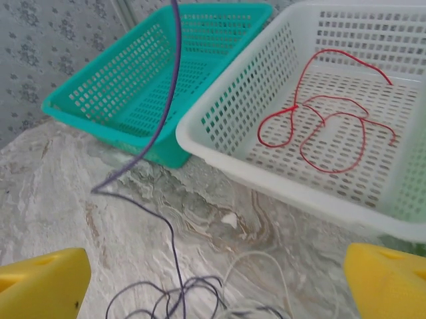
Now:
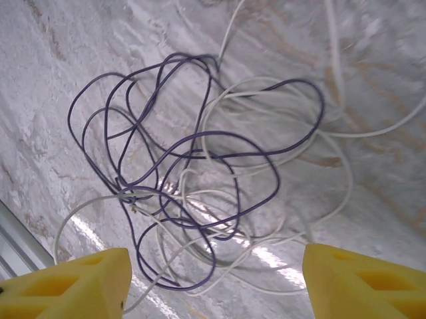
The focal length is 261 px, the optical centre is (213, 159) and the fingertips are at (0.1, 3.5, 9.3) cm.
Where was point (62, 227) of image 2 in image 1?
out of view
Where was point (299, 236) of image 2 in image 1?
out of view
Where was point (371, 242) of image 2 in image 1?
out of view
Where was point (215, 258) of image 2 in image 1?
out of view
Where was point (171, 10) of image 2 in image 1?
[194, 250]
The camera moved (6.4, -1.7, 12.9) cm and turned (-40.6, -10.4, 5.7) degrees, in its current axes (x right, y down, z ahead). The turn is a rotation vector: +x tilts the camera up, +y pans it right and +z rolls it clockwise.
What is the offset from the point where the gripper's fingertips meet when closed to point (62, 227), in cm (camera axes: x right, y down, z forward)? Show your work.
Match in image 1: out of view, so can't triangulate
Depth ≈ 21.6 cm
Right of the camera ≈ -12.7 cm
Down from the camera ≈ 5.7 cm
Offset = (right, down, depth) - fingertips = (-12.7, 5.7, 21.6) - (0.1, 3.5, 9.3) = (-12.8, 2.2, 12.3) cm
Would closing now pinch that exact spot? no
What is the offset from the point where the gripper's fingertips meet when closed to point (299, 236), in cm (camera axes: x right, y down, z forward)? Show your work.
Match in image 1: out of view, so can't triangulate
Depth ≈ 14.7 cm
Right of the camera = (x - centre x) * depth / focal length = (299 - 213) * 14.7 / 261 = 4.8 cm
Down from the camera = (y - centre y) * depth / focal length = (236 - 159) * 14.7 / 261 = 4.3 cm
Offset = (right, down, depth) - fingertips = (4.8, 4.3, 14.7) - (0.1, 3.5, 9.3) = (4.7, 0.8, 5.4) cm
Would closing now pinch that exact spot? no
